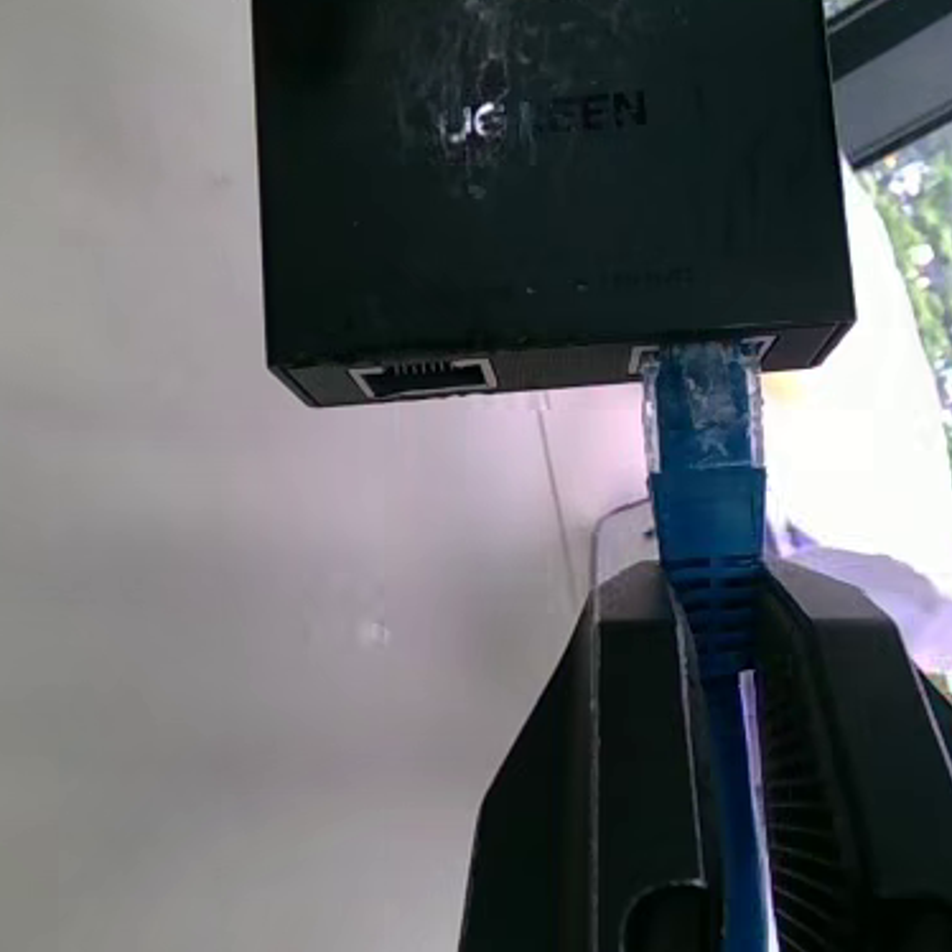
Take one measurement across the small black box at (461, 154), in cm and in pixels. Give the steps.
Actual size ≈ 5.3 cm
Edge pixels: (261, 165), (833, 136)
Apparent size = sqrt((833 - 261)^2 + (165 - 136)^2) = 573 px
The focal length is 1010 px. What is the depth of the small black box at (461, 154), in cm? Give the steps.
Depth = focal length * actual size / apparent size = 1010 * 5.3 / 573 = 9.3 cm
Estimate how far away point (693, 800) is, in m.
0.065
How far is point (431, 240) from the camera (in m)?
0.092
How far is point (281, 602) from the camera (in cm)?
24.4
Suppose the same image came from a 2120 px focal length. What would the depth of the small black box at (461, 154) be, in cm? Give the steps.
Depth = focal length * actual size / apparent size = 2120 * 5.3 / 573 = 19.6 cm
